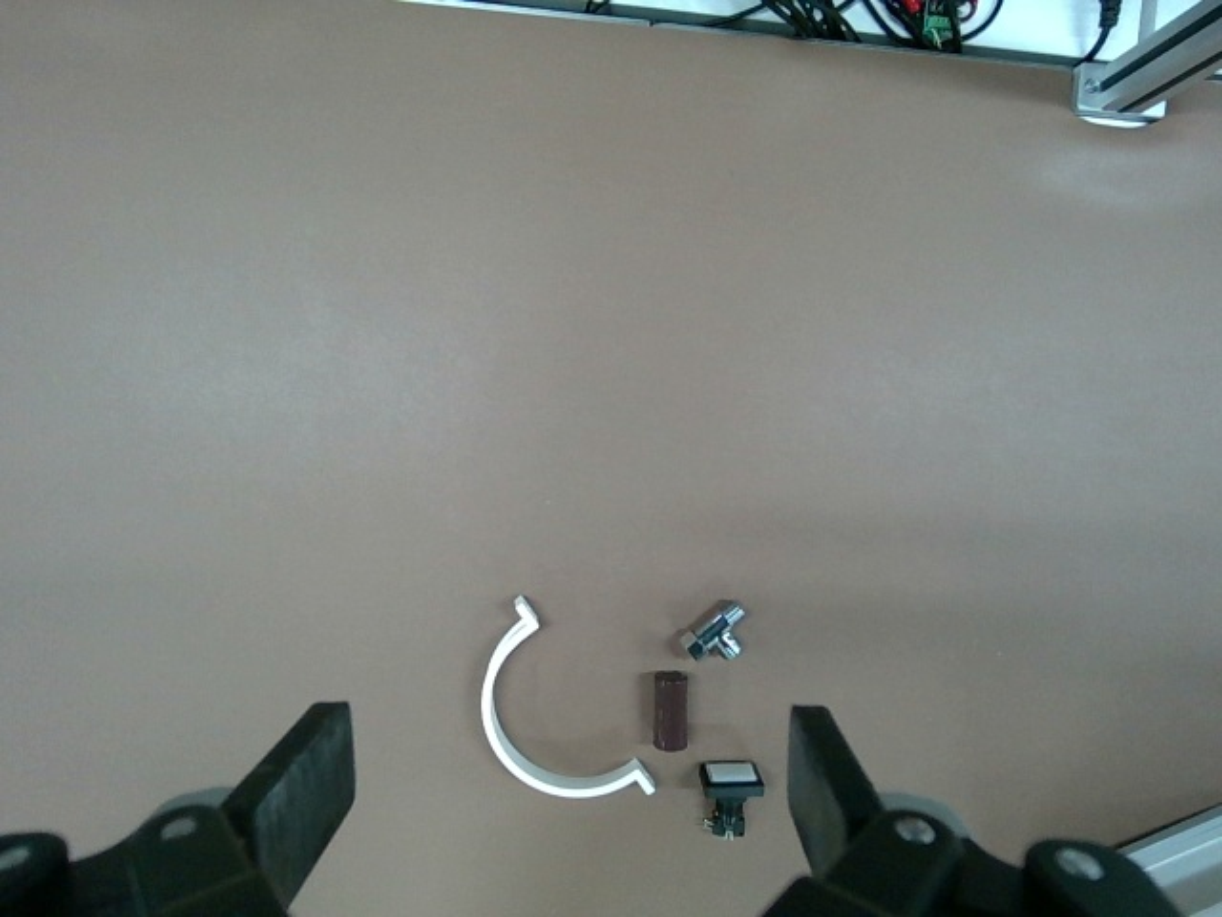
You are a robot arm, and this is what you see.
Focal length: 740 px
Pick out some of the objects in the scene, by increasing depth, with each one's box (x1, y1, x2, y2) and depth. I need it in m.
- white curved plastic handle: [481, 596, 655, 799]; 0.620 m
- dark brown cylinder: [653, 671, 687, 753]; 0.623 m

